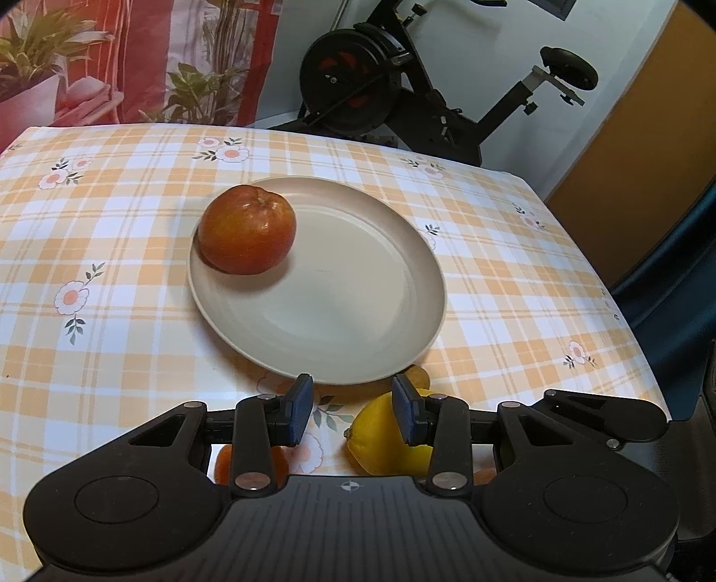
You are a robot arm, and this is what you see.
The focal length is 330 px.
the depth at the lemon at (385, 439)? From the viewpoint of this photo, the lemon at (385, 439) is 15.1 cm away.
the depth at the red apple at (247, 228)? From the viewpoint of this photo, the red apple at (247, 228) is 20.1 cm away.
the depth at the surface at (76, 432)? From the viewpoint of this photo, the surface at (76, 432) is 13.8 cm away.
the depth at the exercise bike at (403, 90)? From the viewpoint of this photo, the exercise bike at (403, 90) is 106.3 cm away.
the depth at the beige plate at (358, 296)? From the viewpoint of this photo, the beige plate at (358, 296) is 25.9 cm away.
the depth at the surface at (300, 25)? From the viewpoint of this photo, the surface at (300, 25) is 103.6 cm away.
